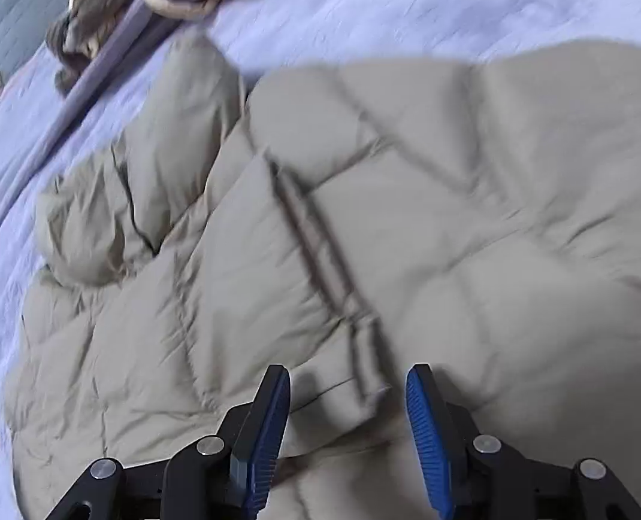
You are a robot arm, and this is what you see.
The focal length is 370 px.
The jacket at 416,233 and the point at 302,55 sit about 20.5 centimetres from each other.
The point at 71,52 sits 39.3 centimetres from the camera.
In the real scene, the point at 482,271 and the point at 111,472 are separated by 14.4 centimetres, point to point.
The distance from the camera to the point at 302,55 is 27.3 centimetres.
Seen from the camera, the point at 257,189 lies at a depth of 18.3 centimetres.
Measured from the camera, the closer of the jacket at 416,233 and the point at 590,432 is the point at 590,432.
